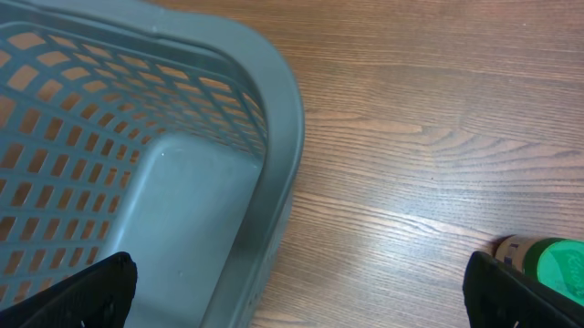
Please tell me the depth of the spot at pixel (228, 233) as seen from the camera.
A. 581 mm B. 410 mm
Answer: B
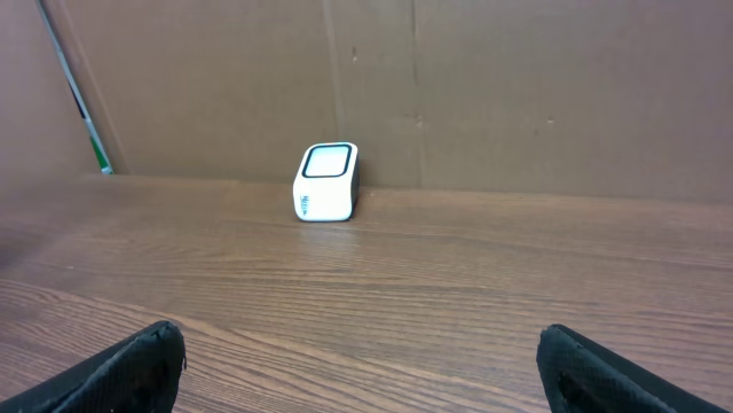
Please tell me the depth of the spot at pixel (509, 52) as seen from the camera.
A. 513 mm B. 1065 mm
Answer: A
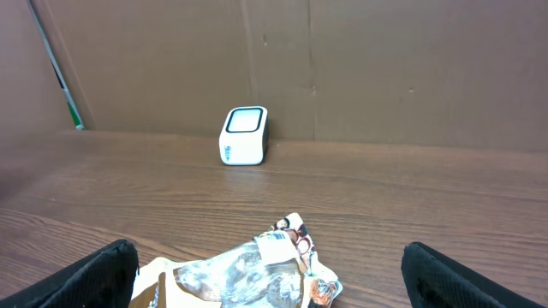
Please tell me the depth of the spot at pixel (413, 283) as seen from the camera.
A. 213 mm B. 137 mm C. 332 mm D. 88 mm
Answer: D
